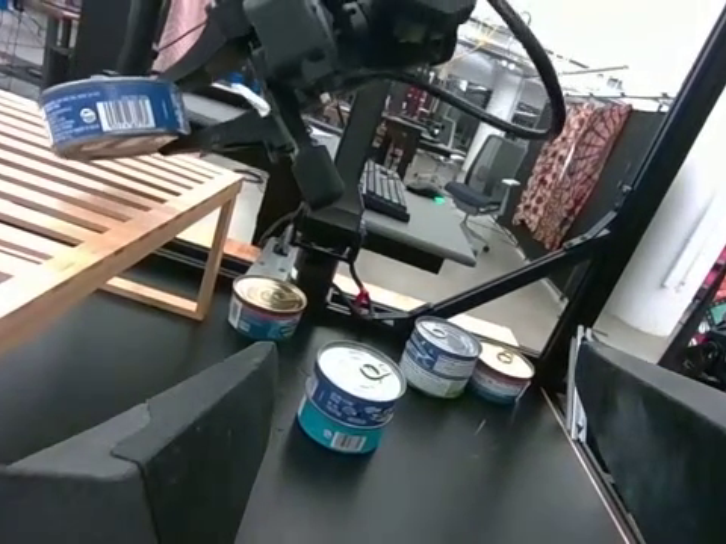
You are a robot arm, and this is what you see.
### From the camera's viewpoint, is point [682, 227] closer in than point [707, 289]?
No.

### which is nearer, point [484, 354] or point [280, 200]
point [484, 354]

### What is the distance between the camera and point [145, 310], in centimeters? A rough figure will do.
53

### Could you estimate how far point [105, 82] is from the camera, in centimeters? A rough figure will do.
30

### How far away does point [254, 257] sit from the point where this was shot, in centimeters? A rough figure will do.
73

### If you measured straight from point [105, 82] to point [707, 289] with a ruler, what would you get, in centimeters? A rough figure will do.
343

